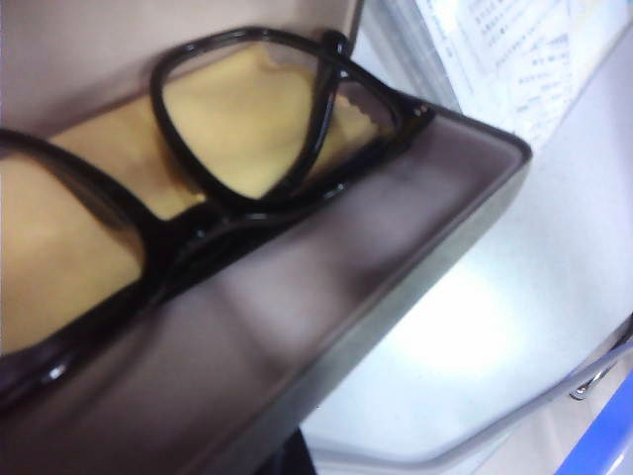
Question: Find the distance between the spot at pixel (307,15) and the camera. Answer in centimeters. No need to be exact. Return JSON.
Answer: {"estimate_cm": 14}

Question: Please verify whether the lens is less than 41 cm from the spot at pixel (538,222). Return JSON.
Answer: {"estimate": true}

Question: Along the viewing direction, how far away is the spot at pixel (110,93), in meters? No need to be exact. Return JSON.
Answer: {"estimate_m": 0.11}

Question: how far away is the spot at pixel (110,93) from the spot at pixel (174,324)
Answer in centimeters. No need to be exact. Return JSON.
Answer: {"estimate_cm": 6}

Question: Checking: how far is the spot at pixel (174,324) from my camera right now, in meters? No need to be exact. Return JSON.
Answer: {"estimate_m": 0.09}

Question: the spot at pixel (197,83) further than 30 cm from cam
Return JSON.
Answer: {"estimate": false}

